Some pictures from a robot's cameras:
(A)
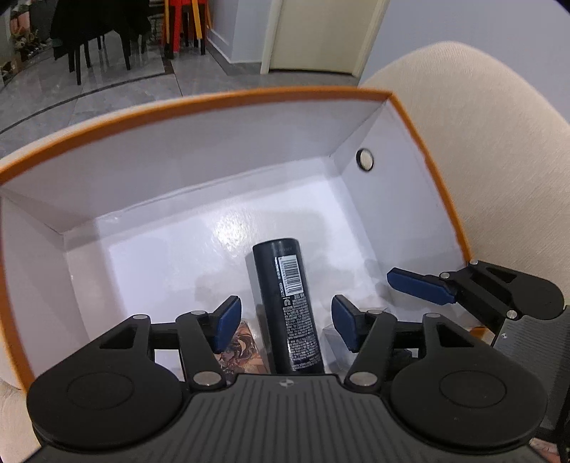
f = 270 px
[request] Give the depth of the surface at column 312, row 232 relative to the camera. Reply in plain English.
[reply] The z-distance from the camera to the surface at column 312, row 232 is 26.1cm.
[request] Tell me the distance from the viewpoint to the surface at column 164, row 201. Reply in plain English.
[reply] From the viewpoint of this photo, the surface at column 164, row 201 is 19.8cm away.
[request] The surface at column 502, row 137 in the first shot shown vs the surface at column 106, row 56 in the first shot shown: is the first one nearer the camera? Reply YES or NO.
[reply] YES
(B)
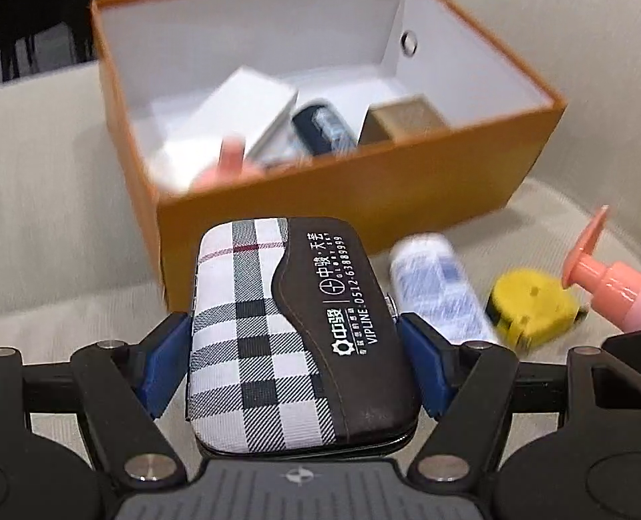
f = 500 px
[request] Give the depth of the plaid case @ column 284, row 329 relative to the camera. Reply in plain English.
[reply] From the viewpoint of this photo, the plaid case @ column 284, row 329 is 12.7cm away.
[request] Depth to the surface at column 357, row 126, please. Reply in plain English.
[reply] Measured from the camera, the surface at column 357, row 126 is 43.2cm away.
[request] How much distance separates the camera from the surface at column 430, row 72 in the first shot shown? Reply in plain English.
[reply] Along the camera's viewing axis, the surface at column 430, row 72 in the first shot shown is 28.8cm out.
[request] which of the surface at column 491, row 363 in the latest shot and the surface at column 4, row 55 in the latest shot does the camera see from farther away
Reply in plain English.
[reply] Between the surface at column 4, row 55 in the latest shot and the surface at column 491, row 363 in the latest shot, the one that lies farther from the camera is the surface at column 4, row 55 in the latest shot.
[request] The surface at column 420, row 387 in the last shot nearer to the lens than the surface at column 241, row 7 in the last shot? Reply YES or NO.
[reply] YES
